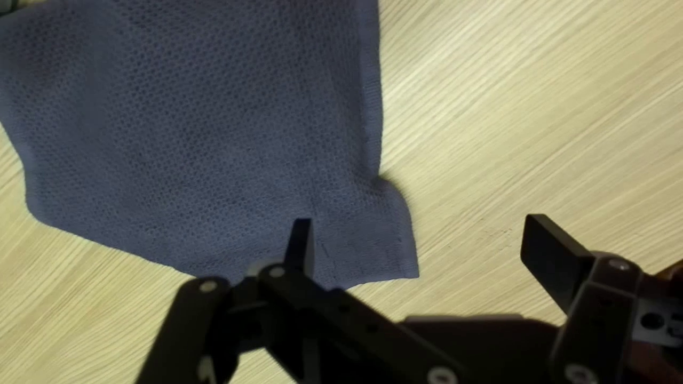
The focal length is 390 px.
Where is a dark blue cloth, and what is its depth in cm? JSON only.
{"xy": [190, 108], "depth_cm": 29.9}
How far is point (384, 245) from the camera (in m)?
0.375
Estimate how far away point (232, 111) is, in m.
0.301
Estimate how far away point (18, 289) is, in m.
0.421
